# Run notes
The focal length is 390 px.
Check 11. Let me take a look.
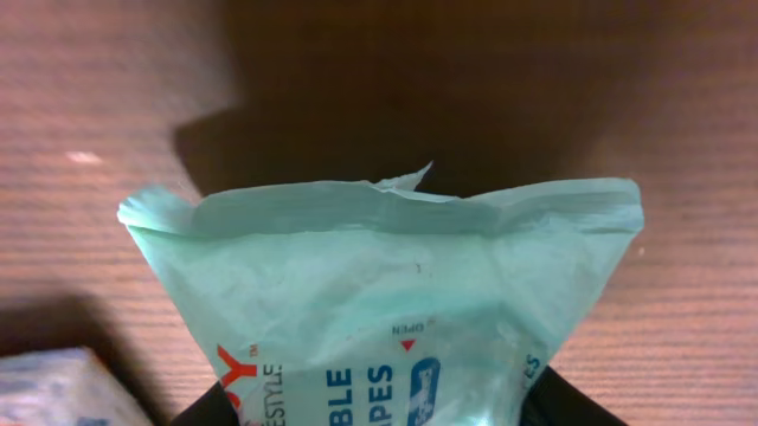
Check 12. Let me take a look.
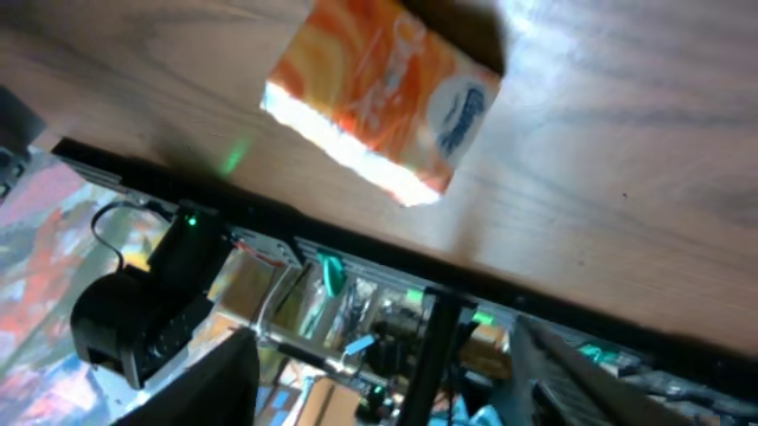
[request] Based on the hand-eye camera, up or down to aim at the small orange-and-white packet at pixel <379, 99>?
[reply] up
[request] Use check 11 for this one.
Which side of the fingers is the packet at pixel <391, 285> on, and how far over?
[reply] 0.3 cm right
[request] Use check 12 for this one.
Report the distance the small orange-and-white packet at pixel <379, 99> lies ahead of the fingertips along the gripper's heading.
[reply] 4.9 cm
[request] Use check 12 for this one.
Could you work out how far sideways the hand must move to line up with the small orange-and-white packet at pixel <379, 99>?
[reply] 0.1 cm right
